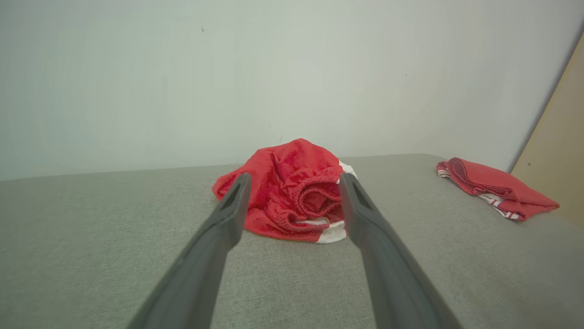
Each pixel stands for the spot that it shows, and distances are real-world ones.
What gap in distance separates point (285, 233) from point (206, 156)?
404mm

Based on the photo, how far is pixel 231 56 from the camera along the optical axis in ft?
1.633

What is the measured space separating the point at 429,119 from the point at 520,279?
2.129ft

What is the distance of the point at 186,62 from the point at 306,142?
1.159 feet

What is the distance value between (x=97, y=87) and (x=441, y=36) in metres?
0.919

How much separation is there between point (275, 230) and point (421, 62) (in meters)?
0.710

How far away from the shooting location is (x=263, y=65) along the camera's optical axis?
529 millimetres

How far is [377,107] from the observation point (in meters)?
0.686

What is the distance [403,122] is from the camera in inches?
29.37

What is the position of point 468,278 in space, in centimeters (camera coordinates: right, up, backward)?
(20.7, -12.5, -25.0)

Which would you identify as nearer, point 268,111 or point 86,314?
point 86,314

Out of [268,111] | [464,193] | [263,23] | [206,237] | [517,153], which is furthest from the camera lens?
[517,153]

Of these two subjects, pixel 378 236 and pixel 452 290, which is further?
pixel 452 290

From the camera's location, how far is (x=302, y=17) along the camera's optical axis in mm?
509

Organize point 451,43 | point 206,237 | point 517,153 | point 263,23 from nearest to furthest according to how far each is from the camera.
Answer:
point 206,237 → point 263,23 → point 451,43 → point 517,153

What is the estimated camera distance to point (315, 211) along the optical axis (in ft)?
0.910

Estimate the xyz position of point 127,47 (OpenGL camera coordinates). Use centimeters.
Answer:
(-34.0, 25.6, -43.0)

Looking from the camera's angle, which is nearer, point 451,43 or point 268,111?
point 268,111

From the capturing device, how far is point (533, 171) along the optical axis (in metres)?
1.049

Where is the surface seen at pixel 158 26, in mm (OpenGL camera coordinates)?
(-277, 299, -432)

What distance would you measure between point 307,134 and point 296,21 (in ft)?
0.927

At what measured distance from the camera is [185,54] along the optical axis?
1.537 feet

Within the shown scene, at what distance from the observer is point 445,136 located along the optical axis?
846mm
